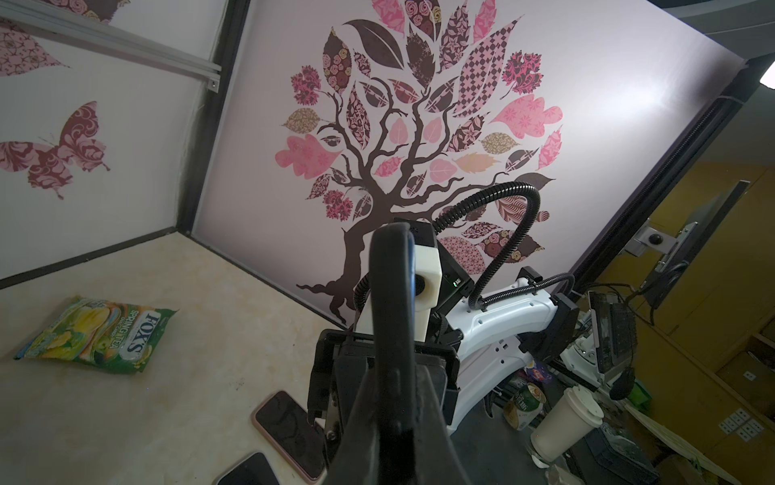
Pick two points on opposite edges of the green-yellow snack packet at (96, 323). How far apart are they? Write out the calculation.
Physical size ~ 11.0 cm
Edges: (91, 365), (100, 299)
Apparent size = sqrt((100 - 91)**2 + (365 - 299)**2) = 67 px
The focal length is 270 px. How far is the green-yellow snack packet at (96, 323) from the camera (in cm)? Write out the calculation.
Distance from the camera = focal length * physical size / apparent size = 270 * 11.0 / 67 = 44.3 cm
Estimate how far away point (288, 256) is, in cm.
81.2
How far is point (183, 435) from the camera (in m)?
0.41
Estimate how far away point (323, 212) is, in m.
0.76
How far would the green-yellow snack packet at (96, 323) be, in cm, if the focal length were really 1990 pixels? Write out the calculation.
Distance from the camera = focal length * physical size / apparent size = 1990 * 11.0 / 67 = 326.7 cm
